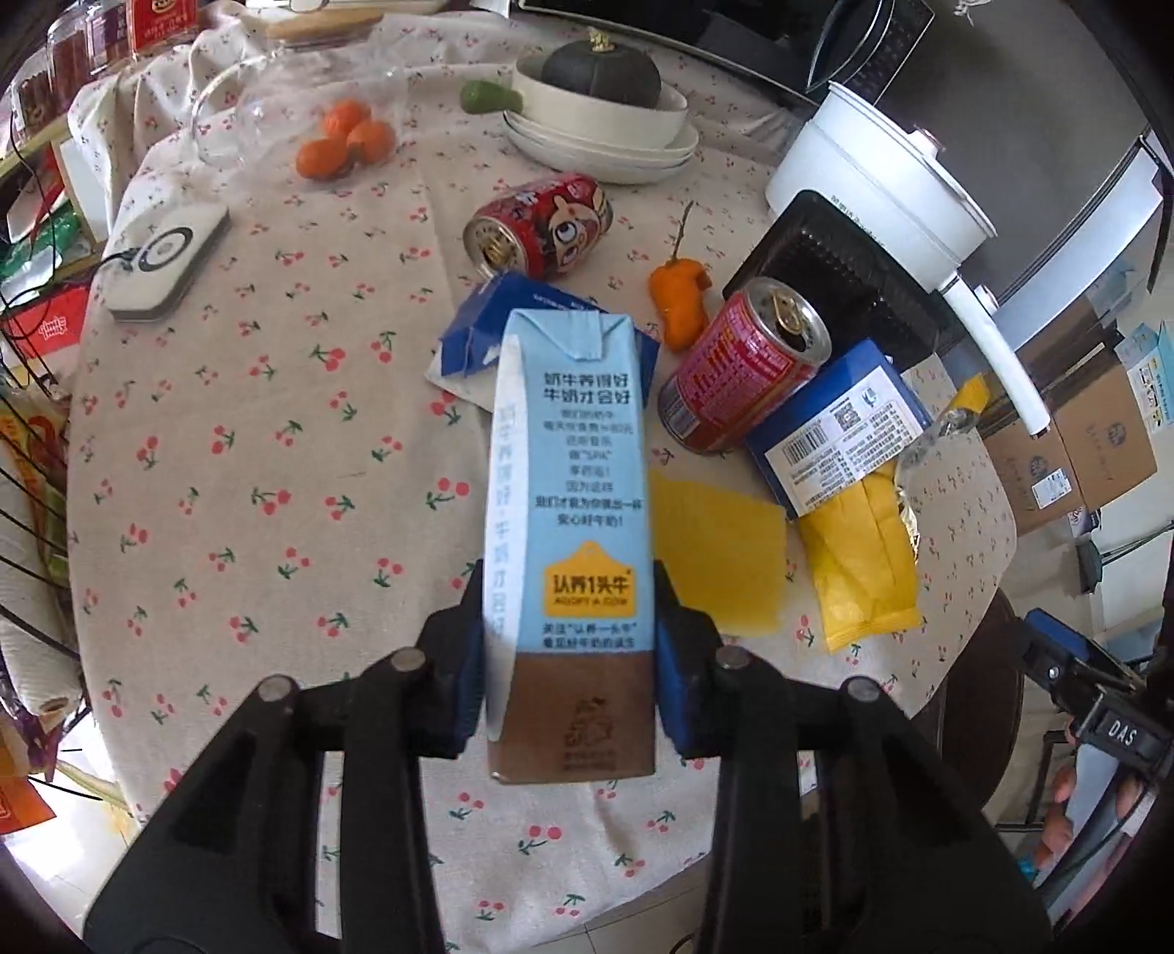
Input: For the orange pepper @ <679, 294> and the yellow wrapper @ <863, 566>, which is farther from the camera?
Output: the orange pepper
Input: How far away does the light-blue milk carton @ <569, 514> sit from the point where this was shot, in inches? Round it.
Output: 4 inches
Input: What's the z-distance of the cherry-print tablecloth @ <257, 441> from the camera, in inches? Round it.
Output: 7 inches
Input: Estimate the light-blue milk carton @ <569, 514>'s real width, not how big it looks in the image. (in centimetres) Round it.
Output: 4 centimetres
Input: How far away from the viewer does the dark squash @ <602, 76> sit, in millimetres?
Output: 253 millimetres
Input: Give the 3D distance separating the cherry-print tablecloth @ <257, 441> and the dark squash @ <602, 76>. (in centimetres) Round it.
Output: 34 centimetres
